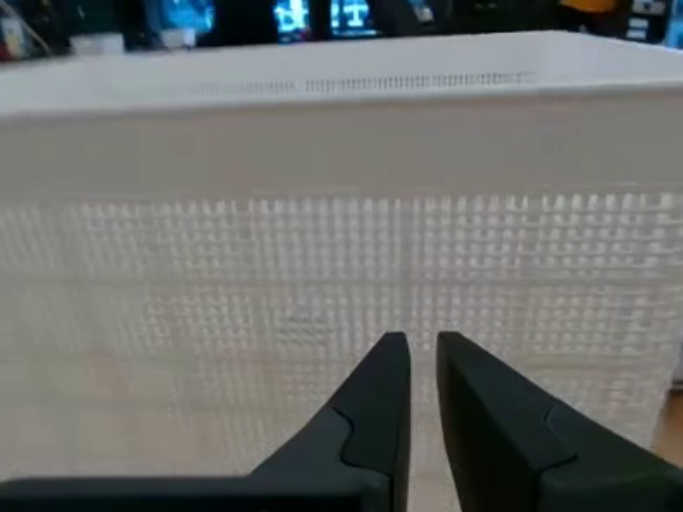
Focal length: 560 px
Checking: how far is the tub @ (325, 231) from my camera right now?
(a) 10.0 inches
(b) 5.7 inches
b
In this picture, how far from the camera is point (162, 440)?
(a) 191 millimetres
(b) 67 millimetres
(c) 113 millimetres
a
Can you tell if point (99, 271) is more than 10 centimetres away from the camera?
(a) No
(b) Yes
b
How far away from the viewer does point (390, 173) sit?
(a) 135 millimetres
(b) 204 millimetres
a
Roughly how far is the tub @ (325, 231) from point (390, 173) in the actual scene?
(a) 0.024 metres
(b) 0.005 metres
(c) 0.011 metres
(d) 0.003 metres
a
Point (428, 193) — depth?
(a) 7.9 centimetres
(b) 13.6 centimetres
b
